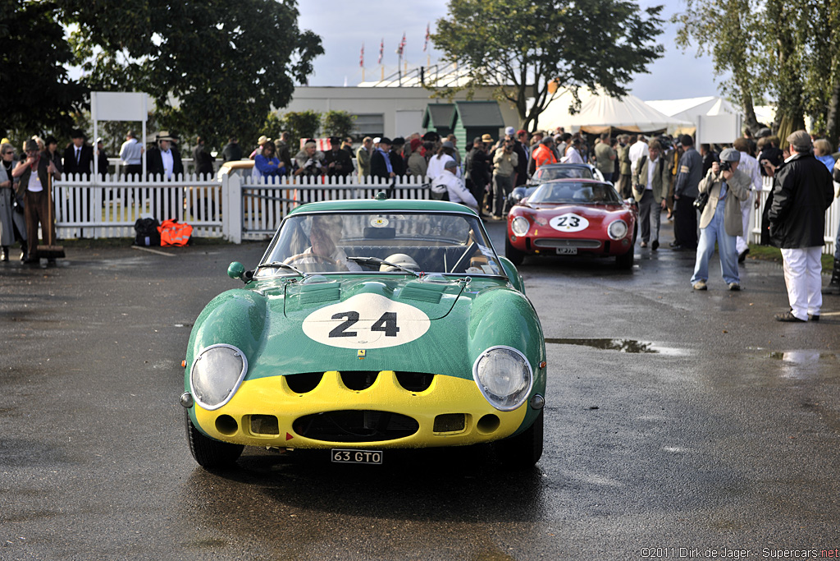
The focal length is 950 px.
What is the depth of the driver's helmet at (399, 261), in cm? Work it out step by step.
Endpoints: (379, 267), (419, 267)
Real span: about 24.9 cm
Apparent span = 419 - 379 = 40 px
Depth = focal length * real span / apparent span = 950 * 24.9 / 40 = 591.4 cm
